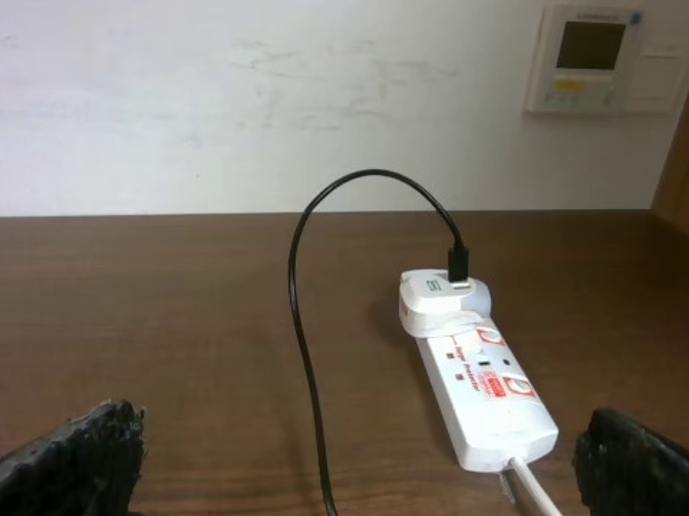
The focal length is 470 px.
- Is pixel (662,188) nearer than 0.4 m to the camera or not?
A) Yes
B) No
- B
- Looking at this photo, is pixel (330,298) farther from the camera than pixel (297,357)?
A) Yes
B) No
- A
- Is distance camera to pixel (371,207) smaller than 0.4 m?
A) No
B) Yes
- A
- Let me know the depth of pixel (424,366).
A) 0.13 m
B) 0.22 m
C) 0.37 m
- C
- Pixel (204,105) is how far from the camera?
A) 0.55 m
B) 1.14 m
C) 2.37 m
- A
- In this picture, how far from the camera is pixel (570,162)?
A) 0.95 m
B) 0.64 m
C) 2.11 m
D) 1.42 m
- B
